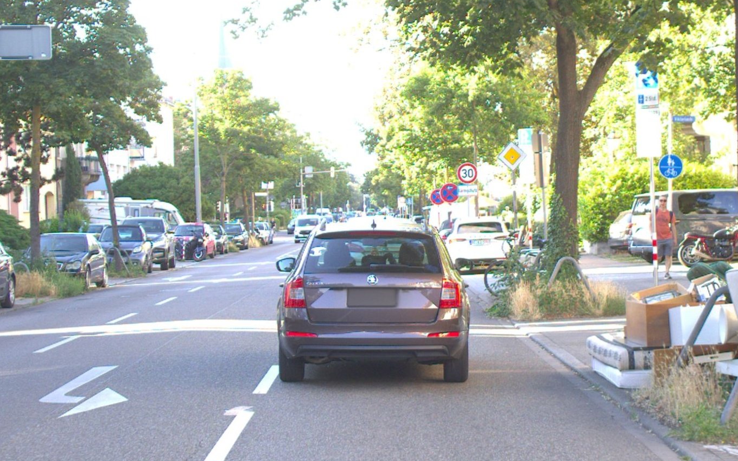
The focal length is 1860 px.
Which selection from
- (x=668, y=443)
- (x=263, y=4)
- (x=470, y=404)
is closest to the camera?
(x=668, y=443)

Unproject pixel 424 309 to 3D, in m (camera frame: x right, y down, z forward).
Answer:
(0.47, 0.67, 15.73)

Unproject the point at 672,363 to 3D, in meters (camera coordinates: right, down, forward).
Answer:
(2.46, 1.07, 15.07)

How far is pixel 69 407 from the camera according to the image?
15002 mm

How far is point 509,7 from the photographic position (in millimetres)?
26224

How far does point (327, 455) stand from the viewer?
11.9m

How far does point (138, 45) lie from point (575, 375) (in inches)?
977

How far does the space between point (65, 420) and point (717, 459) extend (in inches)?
201

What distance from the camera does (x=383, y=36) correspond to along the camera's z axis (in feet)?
260

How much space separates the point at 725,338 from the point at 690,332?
575mm

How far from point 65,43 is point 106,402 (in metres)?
23.3

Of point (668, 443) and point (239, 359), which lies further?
point (239, 359)

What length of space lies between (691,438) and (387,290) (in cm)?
390

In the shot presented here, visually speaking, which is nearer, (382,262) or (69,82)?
(382,262)

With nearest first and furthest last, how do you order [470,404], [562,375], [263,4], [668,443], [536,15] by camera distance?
1. [668,443]
2. [470,404]
3. [562,375]
4. [536,15]
5. [263,4]

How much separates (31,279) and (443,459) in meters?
30.0

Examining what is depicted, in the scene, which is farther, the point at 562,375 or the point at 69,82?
the point at 69,82

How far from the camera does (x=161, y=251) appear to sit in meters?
58.3

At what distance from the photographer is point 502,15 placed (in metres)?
26.2

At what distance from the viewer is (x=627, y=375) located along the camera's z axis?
1627cm

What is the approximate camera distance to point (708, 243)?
45.4 m

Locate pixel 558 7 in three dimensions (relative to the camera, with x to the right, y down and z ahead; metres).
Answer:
(2.70, -3.16, 26.55)

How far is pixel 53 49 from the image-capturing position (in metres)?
37.7
